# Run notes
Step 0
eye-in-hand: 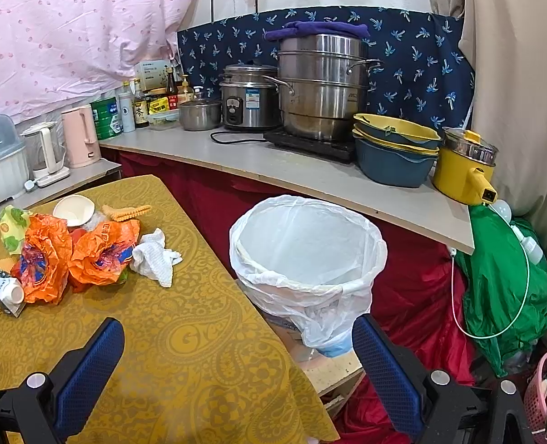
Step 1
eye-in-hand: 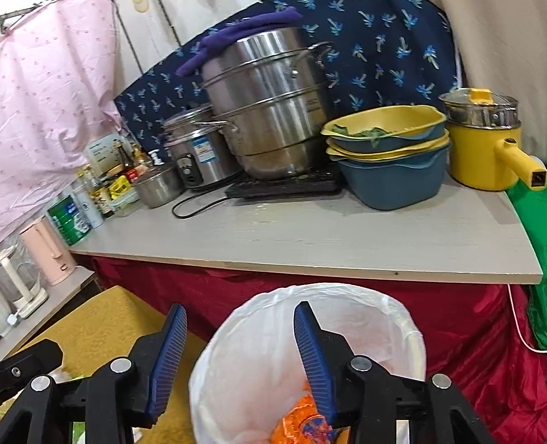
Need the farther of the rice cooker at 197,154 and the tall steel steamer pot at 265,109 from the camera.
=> The rice cooker
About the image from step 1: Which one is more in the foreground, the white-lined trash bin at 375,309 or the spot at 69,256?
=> The white-lined trash bin at 375,309
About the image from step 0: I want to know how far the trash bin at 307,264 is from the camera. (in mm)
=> 604 mm
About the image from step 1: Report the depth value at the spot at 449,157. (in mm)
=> 490 mm
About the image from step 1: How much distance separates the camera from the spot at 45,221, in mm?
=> 752 mm
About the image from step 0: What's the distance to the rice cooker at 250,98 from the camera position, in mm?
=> 950 mm
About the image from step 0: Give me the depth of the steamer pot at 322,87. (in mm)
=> 695 mm
